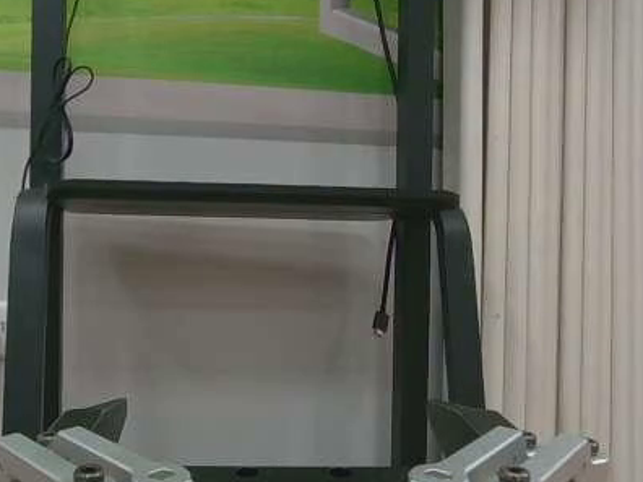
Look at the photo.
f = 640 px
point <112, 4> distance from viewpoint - 946 mm.
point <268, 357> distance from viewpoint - 1020 mm.
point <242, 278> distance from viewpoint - 1007 mm.
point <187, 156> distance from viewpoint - 980 mm.
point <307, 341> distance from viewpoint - 1041 mm.
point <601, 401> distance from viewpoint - 1028 mm.
